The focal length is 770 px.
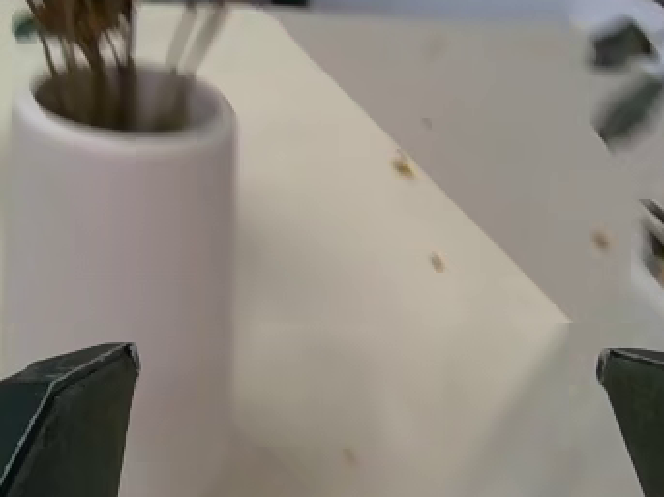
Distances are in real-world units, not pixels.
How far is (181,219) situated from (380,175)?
1.109ft

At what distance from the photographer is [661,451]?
0.300ft

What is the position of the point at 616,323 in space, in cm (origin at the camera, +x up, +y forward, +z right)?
(-1.8, 17.9, 6.7)

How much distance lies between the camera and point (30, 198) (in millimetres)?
205

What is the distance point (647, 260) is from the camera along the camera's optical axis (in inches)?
7.08

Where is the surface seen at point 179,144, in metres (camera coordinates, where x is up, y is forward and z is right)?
(0.027, 0.199, -0.040)

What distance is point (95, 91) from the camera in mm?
217

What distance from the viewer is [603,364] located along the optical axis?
0.111m

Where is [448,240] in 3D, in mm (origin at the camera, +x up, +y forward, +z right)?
(4, 478, 72)

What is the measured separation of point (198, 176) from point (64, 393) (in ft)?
0.443

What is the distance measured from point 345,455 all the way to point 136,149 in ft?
0.517

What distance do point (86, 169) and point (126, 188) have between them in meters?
0.011

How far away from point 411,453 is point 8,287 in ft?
0.554

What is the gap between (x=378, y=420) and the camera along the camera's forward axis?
0.318 meters

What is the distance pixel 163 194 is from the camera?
0.201 metres

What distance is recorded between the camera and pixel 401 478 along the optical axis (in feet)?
0.962

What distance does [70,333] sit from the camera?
213 millimetres

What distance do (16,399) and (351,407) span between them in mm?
257
